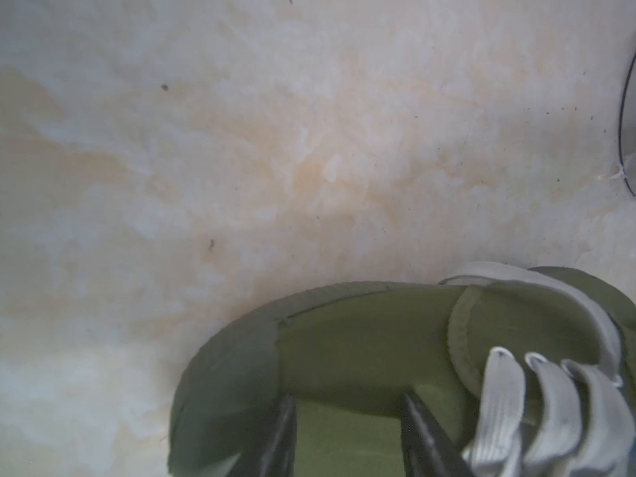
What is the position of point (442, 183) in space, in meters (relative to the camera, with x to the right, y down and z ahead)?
(0.073, -0.030, 0.150)

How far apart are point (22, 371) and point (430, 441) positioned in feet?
0.440

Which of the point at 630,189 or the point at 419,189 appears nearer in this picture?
the point at 419,189

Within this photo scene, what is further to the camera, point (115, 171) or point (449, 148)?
point (449, 148)

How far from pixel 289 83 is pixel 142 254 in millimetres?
87

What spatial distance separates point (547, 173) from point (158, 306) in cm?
25.0

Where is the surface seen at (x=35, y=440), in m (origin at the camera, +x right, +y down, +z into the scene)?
(-0.100, 0.068, 0.101)

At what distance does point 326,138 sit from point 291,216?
37mm

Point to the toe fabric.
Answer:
(363,330)

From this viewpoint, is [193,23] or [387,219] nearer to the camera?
[193,23]

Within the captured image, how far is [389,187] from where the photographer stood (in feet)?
0.455

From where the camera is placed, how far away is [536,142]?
6.84 inches

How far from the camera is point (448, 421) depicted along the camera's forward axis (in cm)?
8.5

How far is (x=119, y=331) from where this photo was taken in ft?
0.349

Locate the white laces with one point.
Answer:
(562, 413)

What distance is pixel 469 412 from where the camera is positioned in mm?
86

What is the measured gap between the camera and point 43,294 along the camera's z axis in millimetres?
98

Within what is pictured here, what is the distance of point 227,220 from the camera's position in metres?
0.115

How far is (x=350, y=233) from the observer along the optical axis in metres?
0.134
